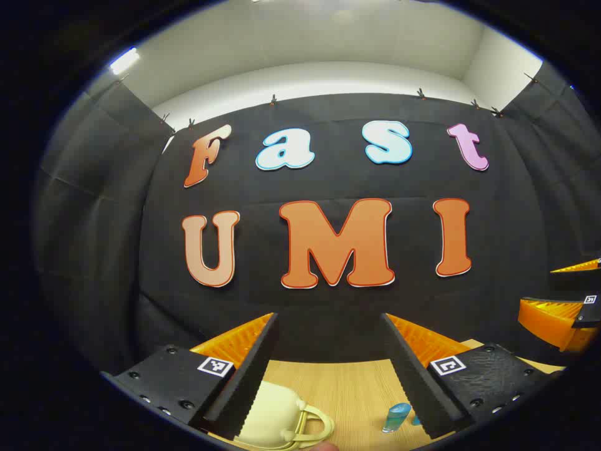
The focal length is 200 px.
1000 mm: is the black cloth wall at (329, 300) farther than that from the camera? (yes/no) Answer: No.
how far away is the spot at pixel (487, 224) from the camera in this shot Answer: 490 mm.
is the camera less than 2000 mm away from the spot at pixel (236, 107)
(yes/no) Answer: Yes.
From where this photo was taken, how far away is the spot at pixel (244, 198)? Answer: 626 mm.
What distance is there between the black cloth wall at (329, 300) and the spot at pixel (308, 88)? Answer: 1019 mm.
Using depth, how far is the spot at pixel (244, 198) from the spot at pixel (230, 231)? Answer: 128 mm.
